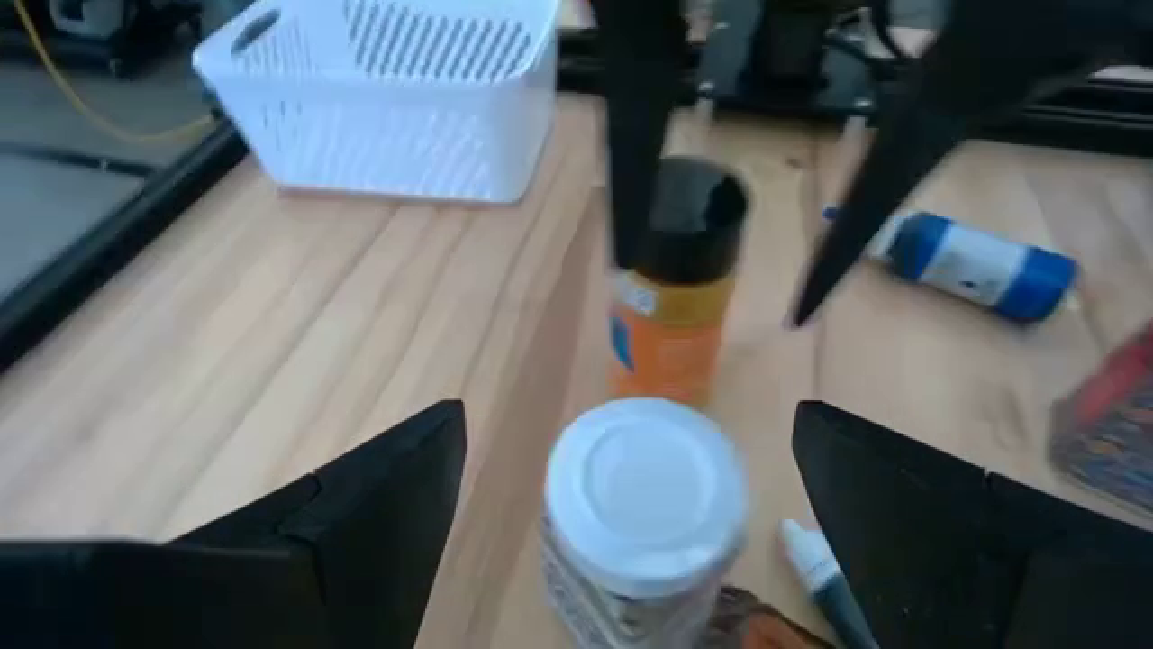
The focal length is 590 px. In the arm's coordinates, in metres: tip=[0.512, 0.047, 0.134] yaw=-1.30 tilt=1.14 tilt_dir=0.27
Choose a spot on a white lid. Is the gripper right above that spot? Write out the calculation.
White lid: pixel (644, 496)
Spot straight below the gripper: (628, 498)
Gap right in the picture ≈ 0.003 m
Gap up in the picture ≈ 0.000 m
Picture right, in the arm's axes = (cos(yaw), sin(yaw)) = (cos(-1.30), sin(-1.30)) = (0.267, -0.964)
Picture up, in the arm's axes = (-sin(yaw), cos(yaw)) = (0.964, 0.267)
Move = gap right · picture right + gap up · picture up = 0.003 · (0.267, -0.964) + 0.000 · (0.964, 0.267) = (0.001, -0.003) m
Goal = tip + move = (0.512, 0.047) + (0.001, -0.003) = (0.513, 0.044) m
Distance to move = √(0.001² + (-0.003)²) = 0.003 m
Lined up (within 0.02 m)? 0.003 < 0.02, so yes
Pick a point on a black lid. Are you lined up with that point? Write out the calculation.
Black lid: pixel (699, 224)
Spot straight below the gripper: (628, 498)
Gap right in the picture ≈ 0.027 m
Gap up in the picture ≈ 0.089 m
Picture right, in the arm's axes = (cos(yaw), sin(yaw)) = (cos(-1.30), sin(-1.30)) = (0.267, -0.964)
Picture up, in the arm's axes = (-sin(yaw), cos(yaw)) = (0.964, 0.267)
Move = gap right · picture right + gap up · picture up = 0.027 · (0.267, -0.964) + 0.089 · (0.964, 0.267) = (0.093, -0.002) m
Goal = tip + move = (0.512, 0.047) + (0.093, -0.002) = (0.605, 0.045) m
Distance to move = √(0.093² + (-0.002)²) = 0.093 m
Lined up (within 0.02 m)? 0.093 ≥ 0.02, so no
